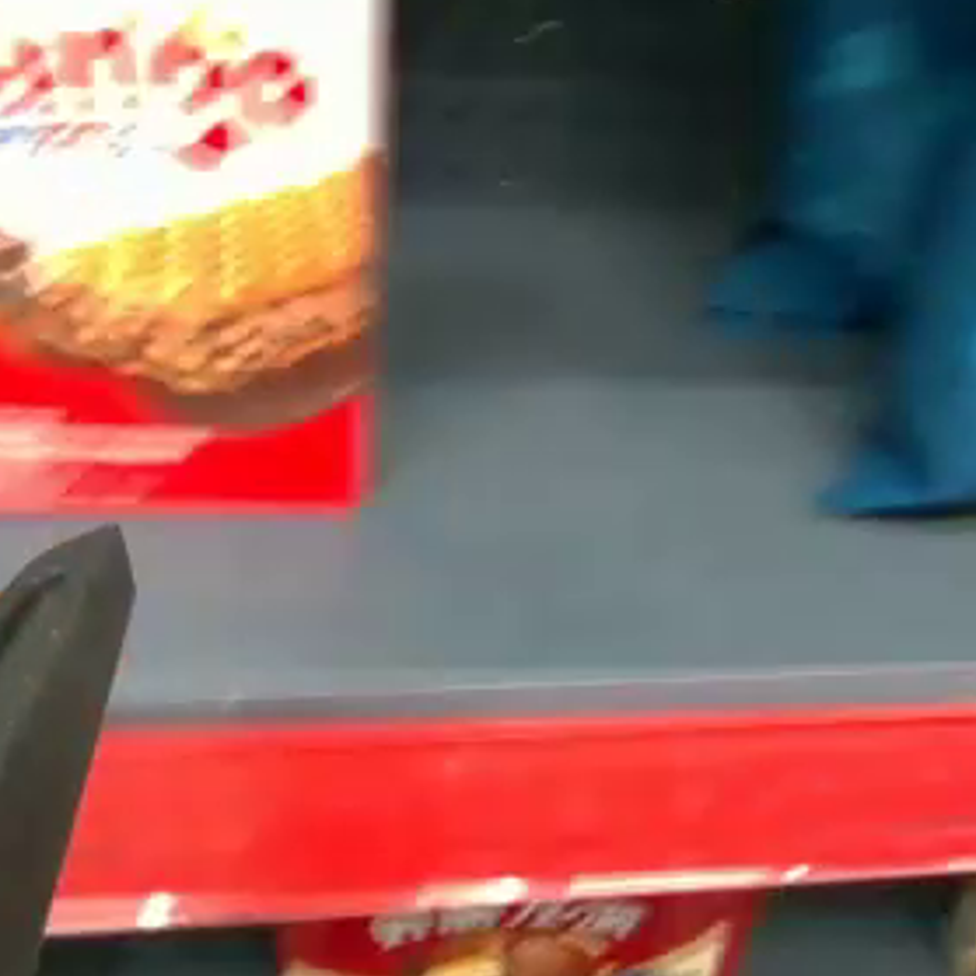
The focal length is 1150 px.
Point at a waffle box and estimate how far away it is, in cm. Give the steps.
Position in the image: (589, 953)
Edge pixels: (280, 972), (744, 944)
Size in the image = √((744 − 280)² + (972 − 944)²) = 465 px
Physical size ≈ 26.7 cm
Depth = focal length × physical size ÷ size in the image = 1150 × 26.7 ÷ 465 = 66.0 cm
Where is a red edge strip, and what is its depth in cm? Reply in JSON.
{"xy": [257, 827], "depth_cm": 26.5}
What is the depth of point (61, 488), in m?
0.306
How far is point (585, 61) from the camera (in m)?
0.488
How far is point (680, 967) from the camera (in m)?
0.665
